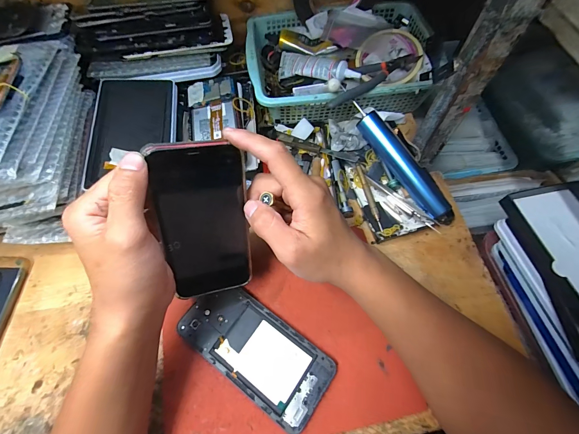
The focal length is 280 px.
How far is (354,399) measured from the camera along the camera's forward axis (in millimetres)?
283

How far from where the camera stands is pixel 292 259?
0.221 metres

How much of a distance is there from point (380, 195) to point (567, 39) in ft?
0.715

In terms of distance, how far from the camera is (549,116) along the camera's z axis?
53.1 centimetres

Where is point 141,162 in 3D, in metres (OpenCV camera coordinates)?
(-0.106, -0.039, 0.202)

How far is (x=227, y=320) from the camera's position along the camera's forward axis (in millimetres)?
311

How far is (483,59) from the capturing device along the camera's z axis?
0.854ft

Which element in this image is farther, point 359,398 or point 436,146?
point 436,146

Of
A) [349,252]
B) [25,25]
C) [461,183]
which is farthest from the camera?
[461,183]

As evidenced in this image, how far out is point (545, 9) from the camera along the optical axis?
0.227 m

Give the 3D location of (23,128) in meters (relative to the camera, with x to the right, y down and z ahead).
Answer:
(-0.267, -0.089, 0.285)

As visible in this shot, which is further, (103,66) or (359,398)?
(103,66)

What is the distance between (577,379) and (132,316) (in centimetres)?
40.7

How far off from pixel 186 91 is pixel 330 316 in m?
0.369

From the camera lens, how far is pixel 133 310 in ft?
0.656

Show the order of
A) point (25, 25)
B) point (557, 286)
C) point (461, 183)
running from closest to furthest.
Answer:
point (557, 286), point (25, 25), point (461, 183)

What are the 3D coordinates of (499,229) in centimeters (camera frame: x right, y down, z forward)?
(25.1, 1.5, 34.0)

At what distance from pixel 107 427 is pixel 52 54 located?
15.06 inches

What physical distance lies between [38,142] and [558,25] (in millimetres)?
474

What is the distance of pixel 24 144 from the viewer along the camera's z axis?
0.280 metres

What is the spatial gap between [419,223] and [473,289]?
9.4 centimetres

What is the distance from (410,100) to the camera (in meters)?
0.411

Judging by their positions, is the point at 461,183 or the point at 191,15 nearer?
the point at 191,15
